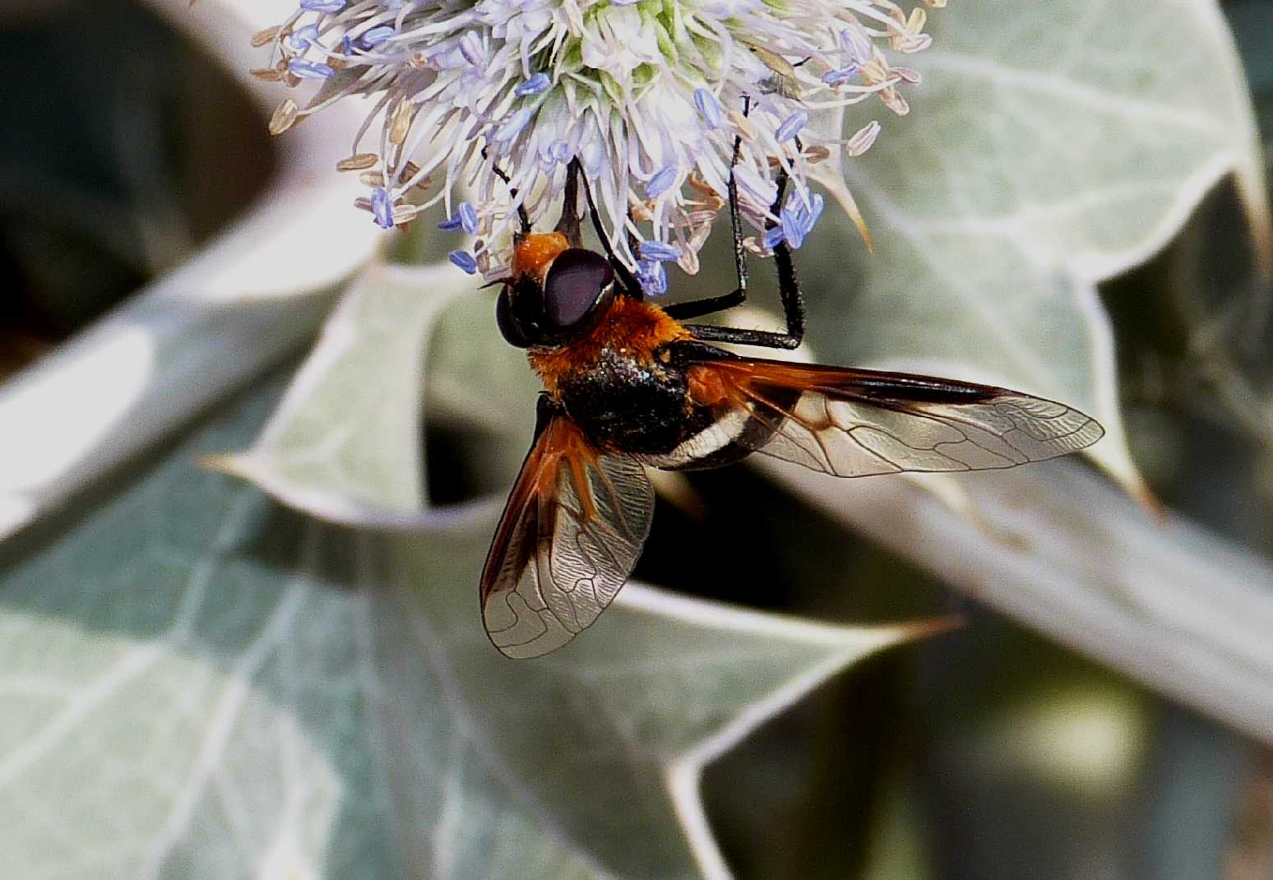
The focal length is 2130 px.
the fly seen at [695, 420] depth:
2.7 inches
